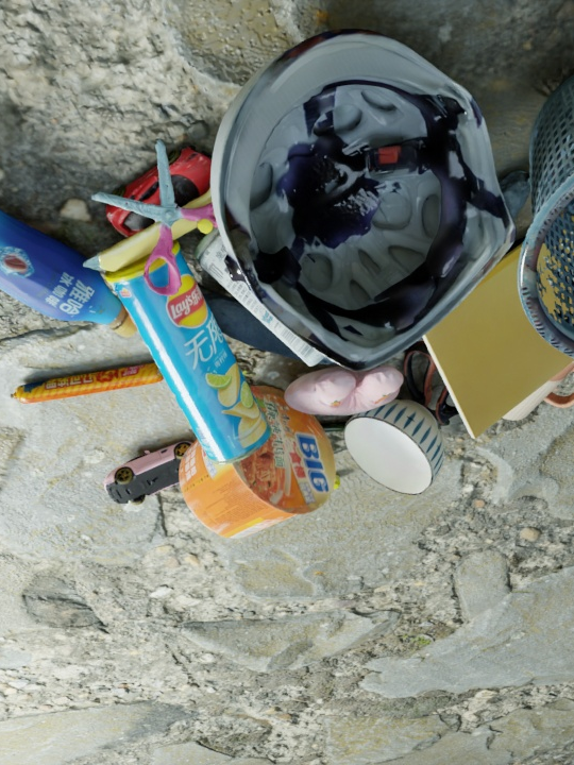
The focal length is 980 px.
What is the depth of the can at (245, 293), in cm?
86.7
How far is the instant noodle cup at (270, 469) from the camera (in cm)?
106.2
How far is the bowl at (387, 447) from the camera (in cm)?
109.3
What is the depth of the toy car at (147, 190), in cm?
83.4
